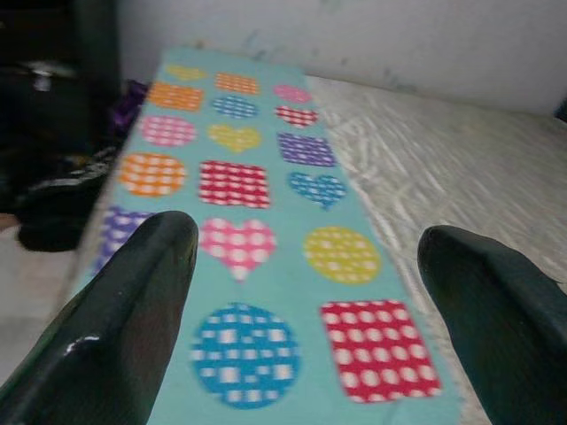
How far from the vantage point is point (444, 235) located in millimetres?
92

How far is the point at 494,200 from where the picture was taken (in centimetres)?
86.6

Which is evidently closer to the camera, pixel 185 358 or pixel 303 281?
pixel 185 358

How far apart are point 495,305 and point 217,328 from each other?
42.6 cm

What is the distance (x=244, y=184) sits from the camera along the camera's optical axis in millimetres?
702

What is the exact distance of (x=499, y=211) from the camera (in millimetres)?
833

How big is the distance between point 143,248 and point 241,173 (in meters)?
0.66

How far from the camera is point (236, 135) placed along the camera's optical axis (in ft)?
2.74

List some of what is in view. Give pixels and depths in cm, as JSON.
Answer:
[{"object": "patterned cloth", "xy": [258, 186], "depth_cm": 70.7}]

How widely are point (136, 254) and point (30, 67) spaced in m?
1.06

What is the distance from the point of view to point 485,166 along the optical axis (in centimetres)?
100.9

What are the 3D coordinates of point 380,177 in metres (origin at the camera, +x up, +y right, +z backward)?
(0.083, 0.220, -0.835)

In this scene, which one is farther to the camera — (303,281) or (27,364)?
(303,281)

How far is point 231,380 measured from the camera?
407 mm

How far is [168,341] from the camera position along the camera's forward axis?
0.265 feet

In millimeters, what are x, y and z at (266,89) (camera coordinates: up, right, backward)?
(372, -61, -1073)

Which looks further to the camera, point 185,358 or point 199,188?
point 199,188

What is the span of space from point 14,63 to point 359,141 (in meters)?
0.87
